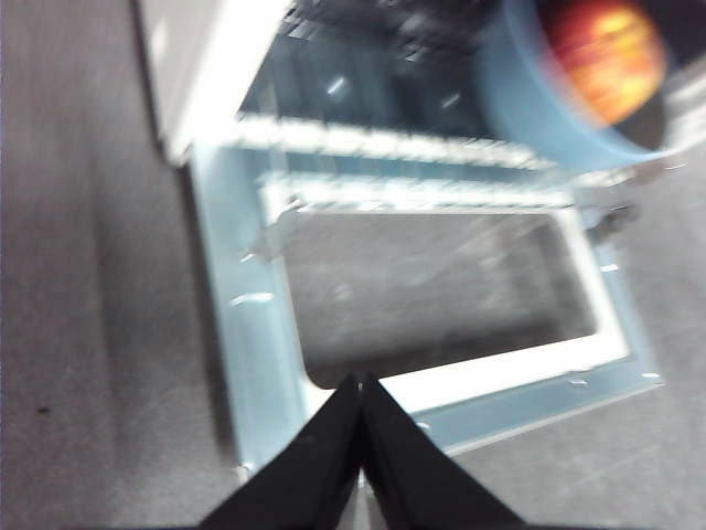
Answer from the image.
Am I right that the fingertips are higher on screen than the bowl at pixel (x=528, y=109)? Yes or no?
no
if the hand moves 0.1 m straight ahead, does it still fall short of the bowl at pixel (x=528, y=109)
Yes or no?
yes
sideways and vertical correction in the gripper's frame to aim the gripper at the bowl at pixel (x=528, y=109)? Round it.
right 9 cm; up 5 cm
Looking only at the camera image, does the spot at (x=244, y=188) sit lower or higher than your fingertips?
higher
